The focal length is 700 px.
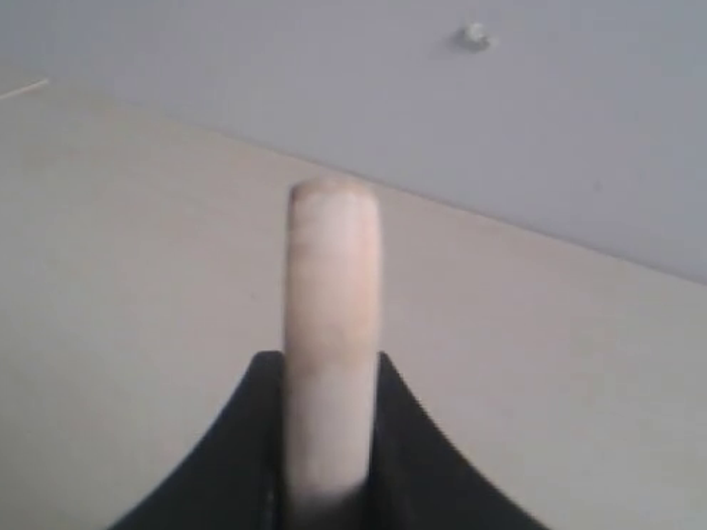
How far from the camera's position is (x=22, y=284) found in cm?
44.9

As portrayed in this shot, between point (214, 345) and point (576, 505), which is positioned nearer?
point (576, 505)

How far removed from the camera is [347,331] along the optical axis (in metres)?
0.080

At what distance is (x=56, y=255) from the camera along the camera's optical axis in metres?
0.475

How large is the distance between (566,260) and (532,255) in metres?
0.020

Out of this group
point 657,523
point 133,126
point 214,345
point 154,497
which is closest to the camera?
point 154,497

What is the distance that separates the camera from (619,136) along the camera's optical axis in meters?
0.402

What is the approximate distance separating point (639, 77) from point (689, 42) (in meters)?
0.031

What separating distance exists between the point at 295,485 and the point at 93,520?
0.260 meters

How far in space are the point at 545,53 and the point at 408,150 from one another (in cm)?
12.9

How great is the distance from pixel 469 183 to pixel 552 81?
97 millimetres

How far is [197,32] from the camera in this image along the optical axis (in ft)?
1.878

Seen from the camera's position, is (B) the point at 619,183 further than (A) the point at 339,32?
No

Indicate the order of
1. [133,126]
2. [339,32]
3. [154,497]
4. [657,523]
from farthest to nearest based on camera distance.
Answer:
[133,126] > [339,32] > [657,523] > [154,497]

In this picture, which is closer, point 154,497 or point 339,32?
point 154,497

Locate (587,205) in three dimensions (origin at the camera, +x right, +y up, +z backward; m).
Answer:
(0.143, 0.037, -0.438)

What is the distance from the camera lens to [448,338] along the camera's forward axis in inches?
15.50

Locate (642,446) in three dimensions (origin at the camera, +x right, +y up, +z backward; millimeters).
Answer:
(129, -81, -333)

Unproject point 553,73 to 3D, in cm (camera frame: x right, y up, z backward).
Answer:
(11.5, 11.0, -40.4)

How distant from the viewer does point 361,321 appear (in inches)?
3.17

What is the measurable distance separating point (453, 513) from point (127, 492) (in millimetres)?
279

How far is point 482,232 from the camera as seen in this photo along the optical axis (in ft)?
1.565

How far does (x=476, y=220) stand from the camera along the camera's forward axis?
1.607ft
